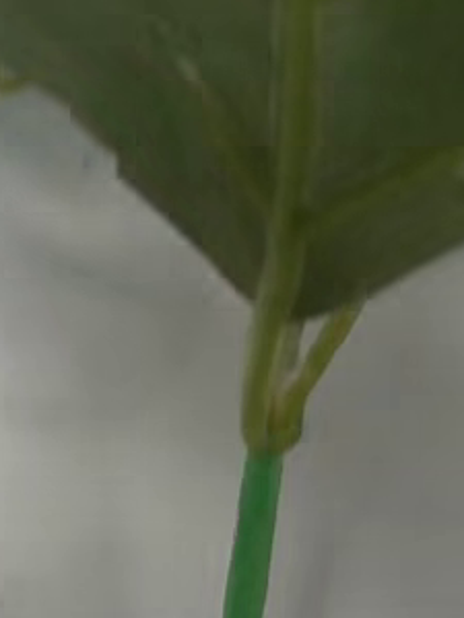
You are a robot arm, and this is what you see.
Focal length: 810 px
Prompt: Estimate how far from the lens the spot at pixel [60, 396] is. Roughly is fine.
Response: 10 centimetres

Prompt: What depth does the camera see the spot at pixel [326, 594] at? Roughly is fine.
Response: 11 centimetres

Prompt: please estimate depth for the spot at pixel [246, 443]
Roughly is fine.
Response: 10 centimetres

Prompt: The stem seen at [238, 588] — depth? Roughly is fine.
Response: 11 centimetres

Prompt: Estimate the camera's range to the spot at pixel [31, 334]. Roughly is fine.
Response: 10 centimetres

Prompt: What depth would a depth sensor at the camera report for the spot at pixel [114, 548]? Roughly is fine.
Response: 11 centimetres

